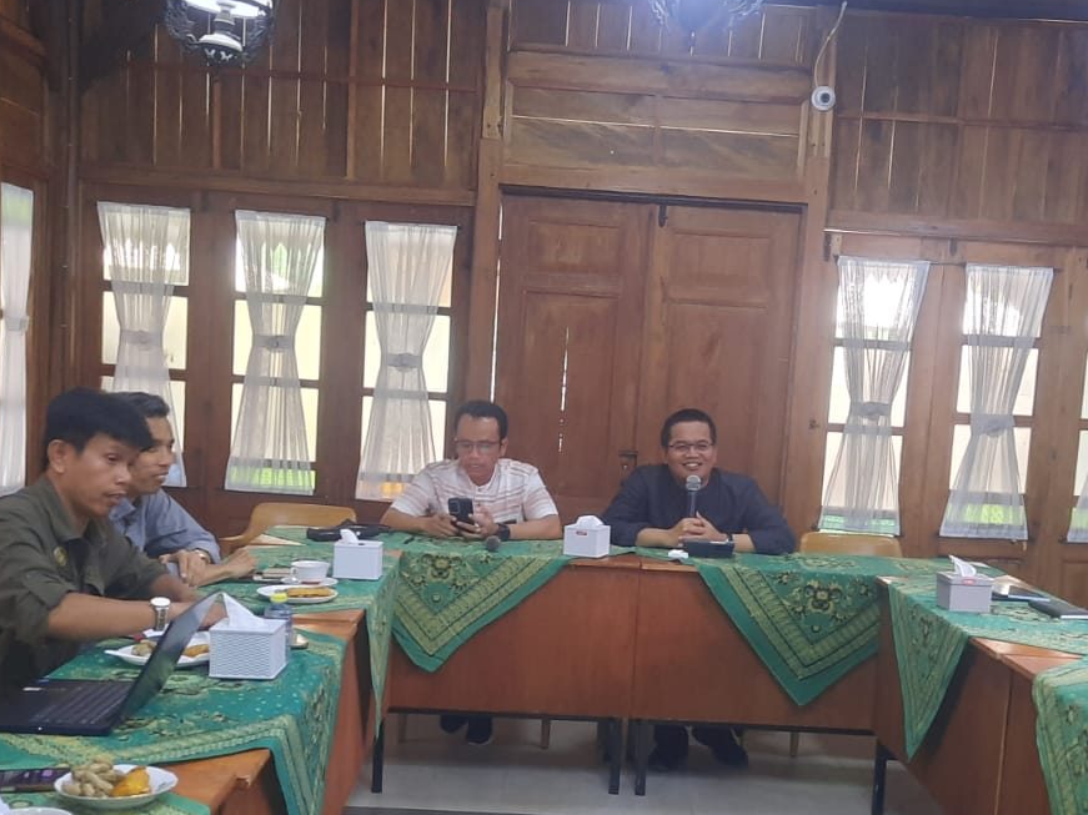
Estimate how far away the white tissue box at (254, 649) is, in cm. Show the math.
Endpoints: (209, 647), (289, 647)
Physical span ≈ 16.6 cm
Apparent span = 289 - 209 = 80 px
Focal length ≈ 1270 px
Distance = focal length · physical span / apparent span = 1270 · 16.6 / 80 = 263.5 cm
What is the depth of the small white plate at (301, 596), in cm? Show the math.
Endpoints: (258, 595), (337, 590)
Physical span ≈ 22.5 cm
Apparent span = √((337 - 258)² + (595 - 590)²) = 79 px
Distance = focal length · physical span / apparent span = 1270 · 22.5 / 79 = 361.7 cm
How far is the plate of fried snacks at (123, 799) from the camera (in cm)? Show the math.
Endpoints: (54, 784), (176, 784)
Physical span ≈ 17.7 cm
Apparent span = 176 - 54 = 122 px
Distance = focal length · physical span / apparent span = 1270 · 17.7 / 122 = 184.3 cm
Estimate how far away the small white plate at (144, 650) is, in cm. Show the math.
Endpoints: (104, 654), (208, 646)
Physical span ≈ 22.8 cm
Apparent span = √((208 - 104)² + (654 - 646)²) = 104 px
Distance = focal length · physical span / apparent span = 1270 · 22.8 / 104 = 278.4 cm
